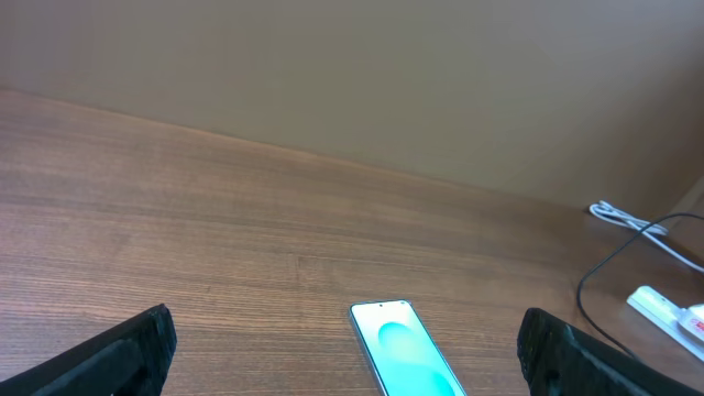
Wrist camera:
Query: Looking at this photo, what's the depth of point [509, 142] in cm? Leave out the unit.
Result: 70.0
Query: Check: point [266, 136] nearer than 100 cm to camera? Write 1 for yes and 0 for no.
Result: 1
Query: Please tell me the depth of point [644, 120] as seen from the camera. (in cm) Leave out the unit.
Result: 72.9
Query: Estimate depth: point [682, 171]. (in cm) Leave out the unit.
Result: 82.8
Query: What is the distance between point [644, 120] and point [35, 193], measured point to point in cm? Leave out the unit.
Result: 100.3
